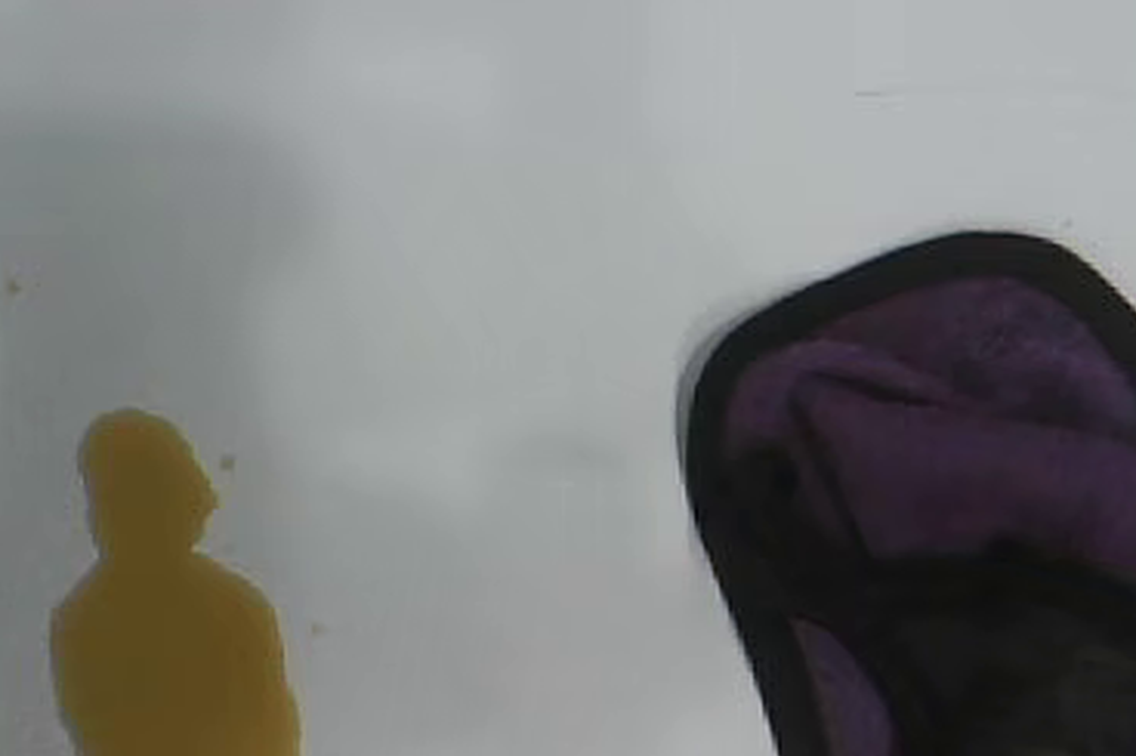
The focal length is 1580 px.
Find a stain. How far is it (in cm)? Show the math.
Position in the image: (171, 686)
Edges: (54, 664), (274, 618)
Span in the image = sqrt((274 - 54)^2 + (664 - 618)^2) = 225 px
Actual span: about 4.4 cm
Distance from the camera = focal length * actual span / span in the image = 1580 * 4.4 / 225 = 30.9 cm
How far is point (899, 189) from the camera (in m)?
0.271
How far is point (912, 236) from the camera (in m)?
0.270
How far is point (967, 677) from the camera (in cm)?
24.6
